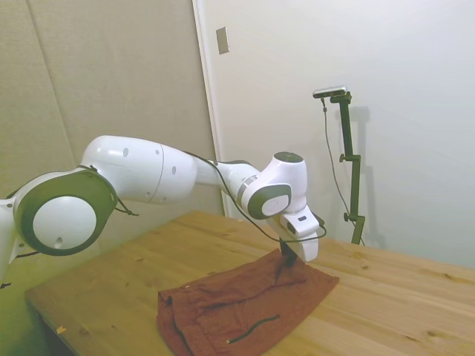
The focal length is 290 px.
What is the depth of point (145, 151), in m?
0.469
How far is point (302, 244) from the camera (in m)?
0.681
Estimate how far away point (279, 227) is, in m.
0.786
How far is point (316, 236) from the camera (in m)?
0.692
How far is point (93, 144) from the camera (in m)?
0.447
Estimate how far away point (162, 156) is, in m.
0.484
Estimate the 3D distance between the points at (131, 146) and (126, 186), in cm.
6.4
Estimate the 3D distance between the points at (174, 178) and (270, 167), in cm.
24.5
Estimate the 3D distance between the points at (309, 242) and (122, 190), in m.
0.440
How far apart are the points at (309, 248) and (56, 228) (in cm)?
52.7
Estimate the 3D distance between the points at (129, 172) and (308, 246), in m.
0.443
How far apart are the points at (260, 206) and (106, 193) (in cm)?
31.4
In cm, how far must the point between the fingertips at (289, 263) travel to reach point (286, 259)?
1.3
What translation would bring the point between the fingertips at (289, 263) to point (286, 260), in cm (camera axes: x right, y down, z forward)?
-1.0, -0.8, 0.3
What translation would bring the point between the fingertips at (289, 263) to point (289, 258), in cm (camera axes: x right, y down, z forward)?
-0.8, -2.4, -3.4
